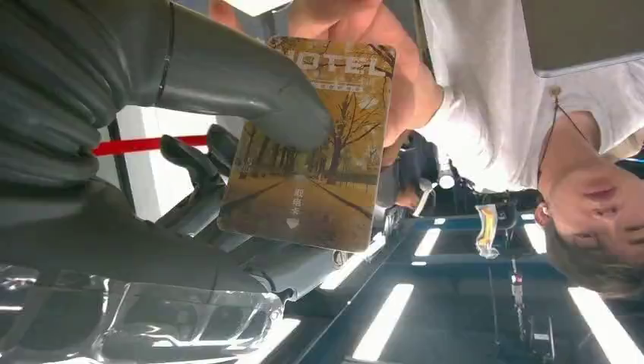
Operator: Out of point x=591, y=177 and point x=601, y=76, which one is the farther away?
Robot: Point x=601, y=76.
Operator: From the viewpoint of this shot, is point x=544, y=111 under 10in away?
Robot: no
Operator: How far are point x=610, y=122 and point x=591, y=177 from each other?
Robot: I get 7.8in.
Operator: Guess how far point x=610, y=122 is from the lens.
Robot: I'd estimate 24.9in.
